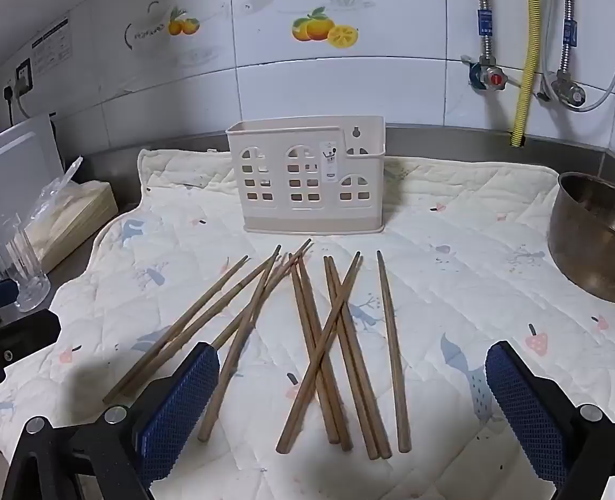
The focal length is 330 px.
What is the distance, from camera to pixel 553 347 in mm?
230

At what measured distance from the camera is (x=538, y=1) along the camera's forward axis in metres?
0.271

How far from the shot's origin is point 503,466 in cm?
15.9

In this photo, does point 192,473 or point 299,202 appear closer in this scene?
point 192,473

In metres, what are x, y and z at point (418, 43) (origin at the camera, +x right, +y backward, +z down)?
(0.154, -0.401, -0.308)

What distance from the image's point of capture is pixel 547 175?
0.422 m

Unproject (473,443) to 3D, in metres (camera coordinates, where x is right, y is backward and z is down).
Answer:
(0.112, -0.180, 0.137)

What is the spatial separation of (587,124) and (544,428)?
0.588 m

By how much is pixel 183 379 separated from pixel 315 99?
0.488 metres

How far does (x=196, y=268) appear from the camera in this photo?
399mm

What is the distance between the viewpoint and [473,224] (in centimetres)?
41.9

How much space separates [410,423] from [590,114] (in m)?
0.564

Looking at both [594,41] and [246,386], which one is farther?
[594,41]

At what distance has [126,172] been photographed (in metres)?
0.600

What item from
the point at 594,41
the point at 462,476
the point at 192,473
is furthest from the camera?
the point at 594,41

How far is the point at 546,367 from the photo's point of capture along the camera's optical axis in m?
0.216

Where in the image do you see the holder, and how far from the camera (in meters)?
[308,178], 0.395 meters

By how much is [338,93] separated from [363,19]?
127 mm
